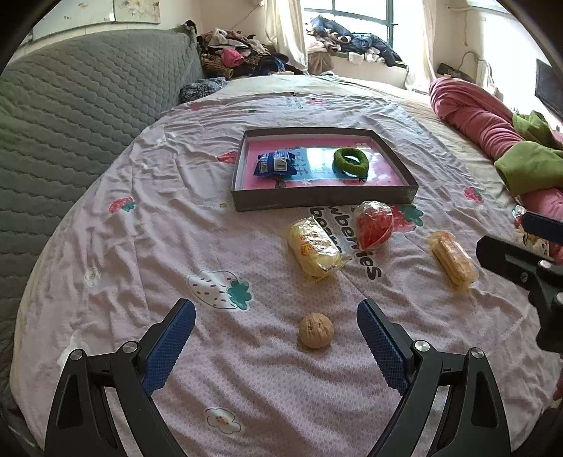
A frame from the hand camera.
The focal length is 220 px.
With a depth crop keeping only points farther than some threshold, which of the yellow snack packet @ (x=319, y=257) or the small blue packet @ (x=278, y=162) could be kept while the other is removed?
the small blue packet
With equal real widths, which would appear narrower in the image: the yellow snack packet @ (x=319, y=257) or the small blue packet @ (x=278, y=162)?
the small blue packet
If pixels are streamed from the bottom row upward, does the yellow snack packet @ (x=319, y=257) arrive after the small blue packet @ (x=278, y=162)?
no
